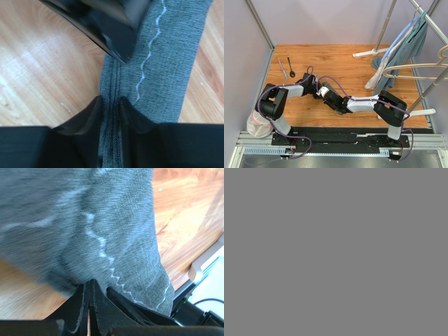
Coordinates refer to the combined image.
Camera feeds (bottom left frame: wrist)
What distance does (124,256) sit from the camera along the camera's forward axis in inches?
6.49

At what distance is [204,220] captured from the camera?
1.134ft

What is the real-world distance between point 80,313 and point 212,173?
0.825 feet

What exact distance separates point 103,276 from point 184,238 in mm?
195

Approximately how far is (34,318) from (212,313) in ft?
1.56

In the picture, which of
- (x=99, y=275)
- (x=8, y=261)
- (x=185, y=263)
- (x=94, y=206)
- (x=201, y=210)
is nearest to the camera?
(x=8, y=261)

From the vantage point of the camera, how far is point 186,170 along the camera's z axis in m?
0.20

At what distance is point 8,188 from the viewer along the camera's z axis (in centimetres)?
8.1

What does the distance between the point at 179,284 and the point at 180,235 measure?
0.712ft

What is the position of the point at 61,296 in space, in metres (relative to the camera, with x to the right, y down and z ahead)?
(-0.038, 0.033, 0.151)

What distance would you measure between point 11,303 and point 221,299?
809mm

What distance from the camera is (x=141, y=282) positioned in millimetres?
198

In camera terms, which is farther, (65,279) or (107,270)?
(107,270)

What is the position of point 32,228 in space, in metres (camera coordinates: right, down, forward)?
(-0.040, -0.012, 0.098)

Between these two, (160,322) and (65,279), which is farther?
(160,322)

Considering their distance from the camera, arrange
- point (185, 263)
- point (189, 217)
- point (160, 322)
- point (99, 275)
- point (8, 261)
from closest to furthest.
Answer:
point (8, 261) → point (99, 275) → point (160, 322) → point (189, 217) → point (185, 263)

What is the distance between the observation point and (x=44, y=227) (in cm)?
10.3

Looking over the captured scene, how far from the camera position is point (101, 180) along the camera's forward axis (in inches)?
4.61

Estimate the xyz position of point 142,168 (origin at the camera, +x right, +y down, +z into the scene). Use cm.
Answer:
(2.0, -5.4, 13.8)

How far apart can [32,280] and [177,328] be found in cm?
10.3

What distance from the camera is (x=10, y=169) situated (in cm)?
7.8

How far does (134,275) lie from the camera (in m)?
0.19

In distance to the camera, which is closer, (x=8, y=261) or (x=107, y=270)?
(x=8, y=261)
